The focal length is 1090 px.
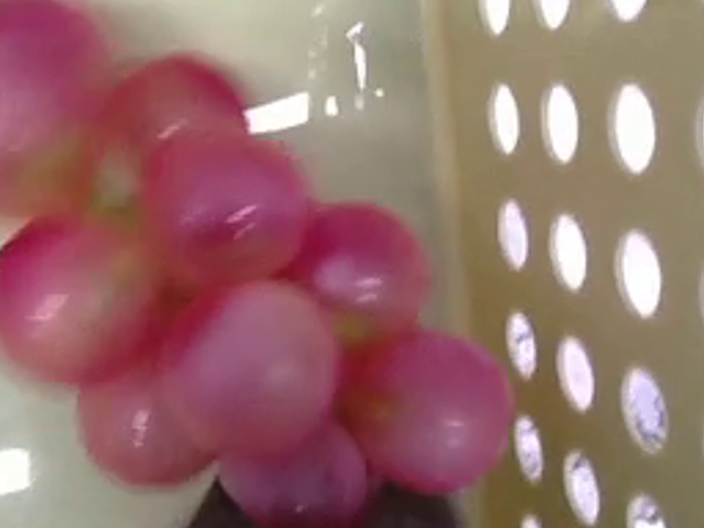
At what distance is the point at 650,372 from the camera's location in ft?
0.379

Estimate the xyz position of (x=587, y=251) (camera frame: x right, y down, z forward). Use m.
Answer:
(0.027, -0.001, 0.125)

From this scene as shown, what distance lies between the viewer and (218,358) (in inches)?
4.27

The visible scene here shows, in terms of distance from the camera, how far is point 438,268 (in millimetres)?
162

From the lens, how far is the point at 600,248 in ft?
0.399

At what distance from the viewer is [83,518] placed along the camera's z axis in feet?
0.515

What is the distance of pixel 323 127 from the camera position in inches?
6.10

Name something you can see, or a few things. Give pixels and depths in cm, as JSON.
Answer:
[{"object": "perforated tray wall", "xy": [653, 229], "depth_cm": 11.1}]

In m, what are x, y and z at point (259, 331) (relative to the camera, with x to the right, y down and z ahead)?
(-0.009, 0.007, 0.109)

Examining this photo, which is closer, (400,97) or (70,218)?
(70,218)

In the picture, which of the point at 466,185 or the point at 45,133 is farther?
the point at 466,185

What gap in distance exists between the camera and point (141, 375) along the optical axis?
4.65 inches

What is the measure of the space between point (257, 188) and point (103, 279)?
0.019m

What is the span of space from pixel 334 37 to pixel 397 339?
51mm

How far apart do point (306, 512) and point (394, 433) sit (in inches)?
0.51

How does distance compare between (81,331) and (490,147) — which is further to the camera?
(490,147)

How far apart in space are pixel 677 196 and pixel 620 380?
0.026 m

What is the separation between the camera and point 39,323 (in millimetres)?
114
